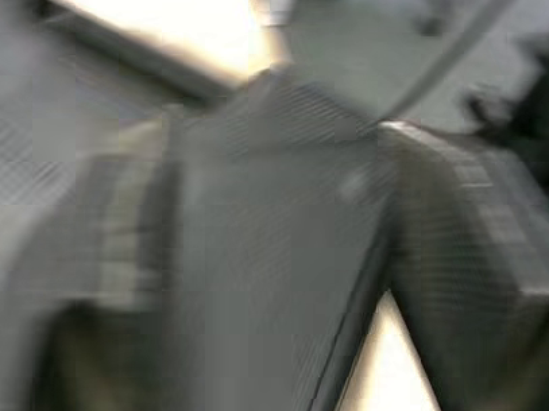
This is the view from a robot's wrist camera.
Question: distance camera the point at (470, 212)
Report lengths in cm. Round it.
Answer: Looks like 7 cm.

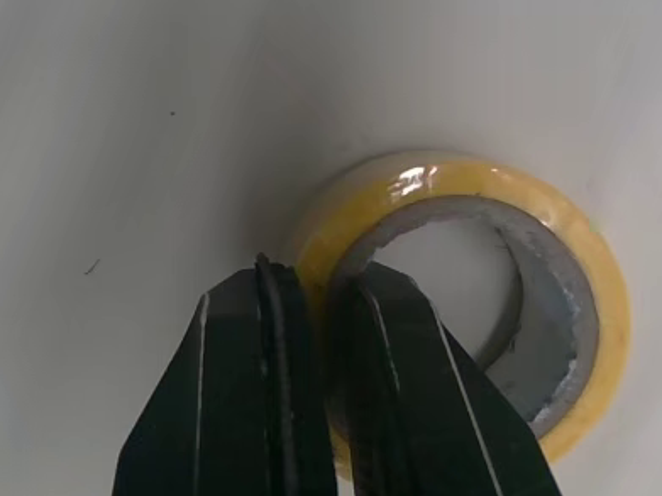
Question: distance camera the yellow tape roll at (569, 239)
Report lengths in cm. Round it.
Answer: Looks like 10 cm.

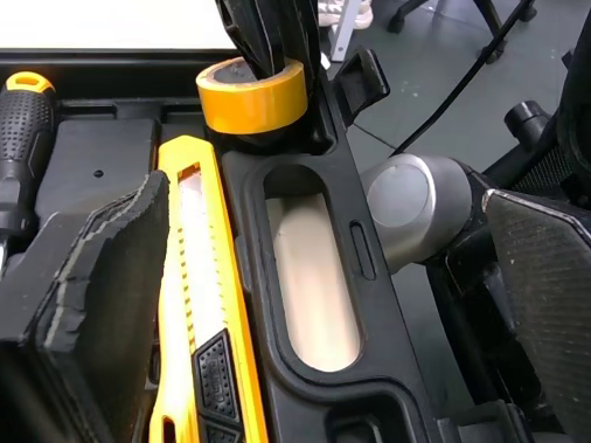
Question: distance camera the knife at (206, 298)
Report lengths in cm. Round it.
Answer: Looks like 16 cm.

